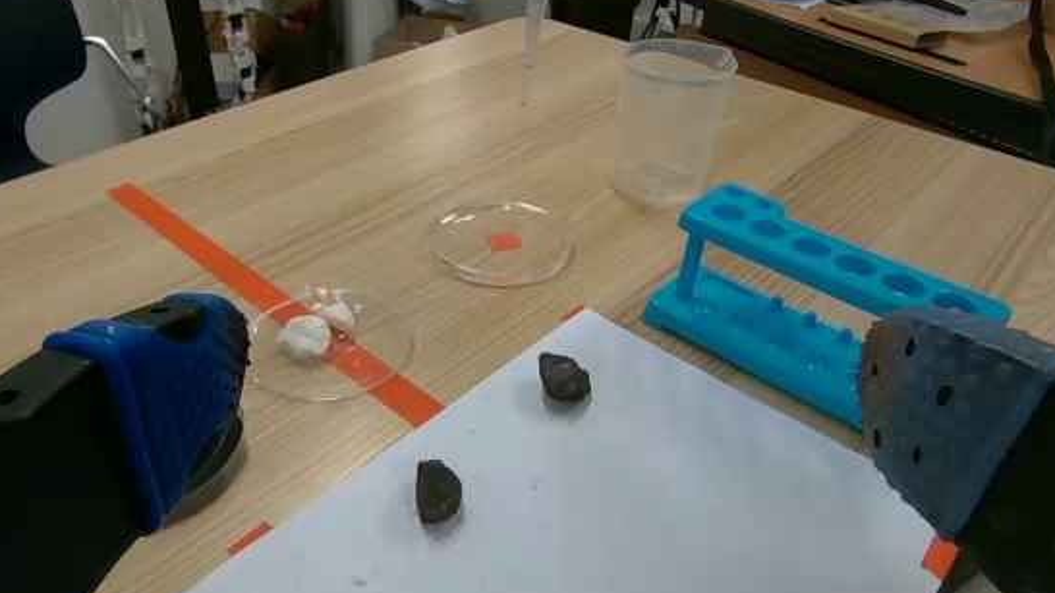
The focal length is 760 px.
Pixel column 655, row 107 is 2.8 inches above the tabletop.
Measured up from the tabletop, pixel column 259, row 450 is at 0.0 inches.
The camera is 10.5 inches above the tabletop.
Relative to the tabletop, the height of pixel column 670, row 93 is 3.3 inches.
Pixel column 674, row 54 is 3.3 inches above the tabletop.
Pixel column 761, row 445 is 0.0 inches above the tabletop.
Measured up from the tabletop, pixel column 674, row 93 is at 3.3 inches.
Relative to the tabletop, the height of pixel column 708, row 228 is 2.8 inches.
